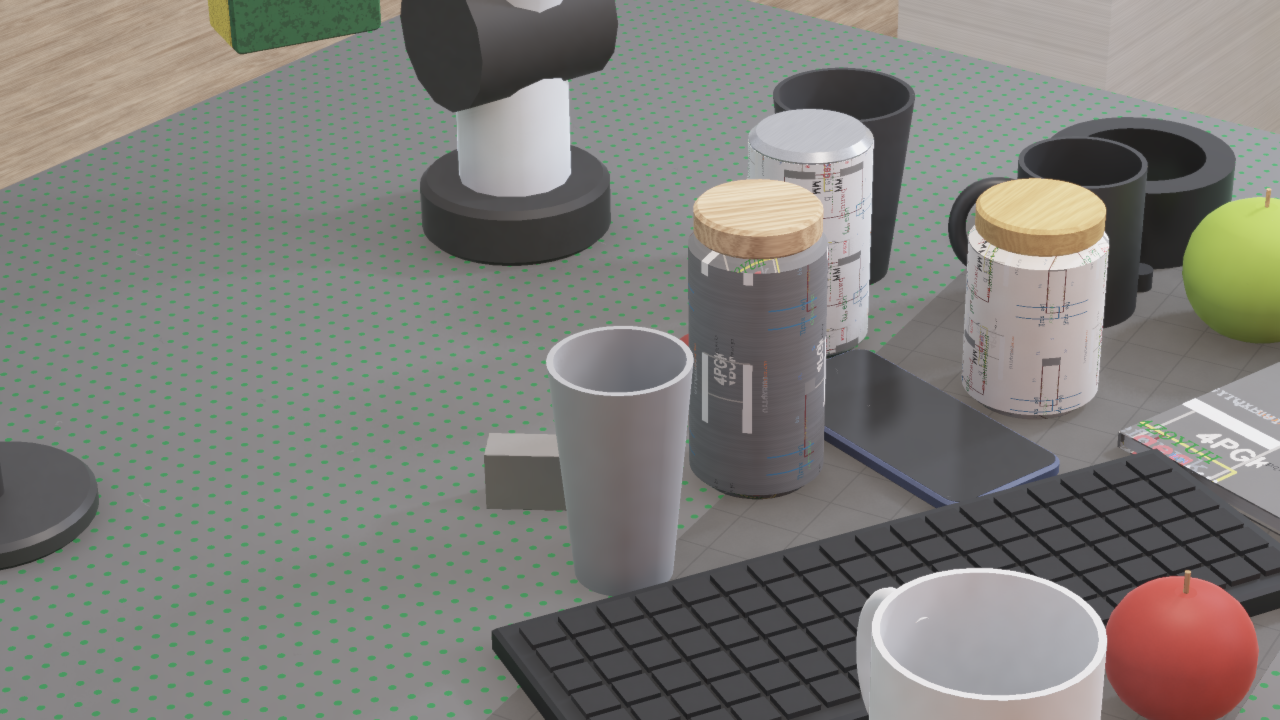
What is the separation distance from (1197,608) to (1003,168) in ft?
1.910

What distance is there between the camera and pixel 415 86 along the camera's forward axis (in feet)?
5.810

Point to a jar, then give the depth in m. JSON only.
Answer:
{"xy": [757, 338], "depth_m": 1.248}

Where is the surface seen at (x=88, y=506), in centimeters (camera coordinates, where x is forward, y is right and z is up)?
(127.8, -26.7, -7.1)

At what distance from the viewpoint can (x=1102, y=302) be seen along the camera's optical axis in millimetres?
1347

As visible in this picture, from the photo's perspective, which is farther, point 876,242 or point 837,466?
point 876,242

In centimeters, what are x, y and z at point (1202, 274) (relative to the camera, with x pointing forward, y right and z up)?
(140.6, 30.0, 4.6)

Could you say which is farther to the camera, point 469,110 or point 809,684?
point 469,110

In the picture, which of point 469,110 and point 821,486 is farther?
point 469,110

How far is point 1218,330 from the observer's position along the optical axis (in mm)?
1421

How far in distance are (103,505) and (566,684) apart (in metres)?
0.295

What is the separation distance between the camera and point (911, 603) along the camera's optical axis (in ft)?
3.391

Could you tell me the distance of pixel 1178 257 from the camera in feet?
4.963

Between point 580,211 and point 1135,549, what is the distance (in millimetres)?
439

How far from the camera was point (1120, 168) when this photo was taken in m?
1.462

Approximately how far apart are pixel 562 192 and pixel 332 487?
0.965 feet

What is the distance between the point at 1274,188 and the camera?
1609mm

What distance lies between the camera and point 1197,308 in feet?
4.659
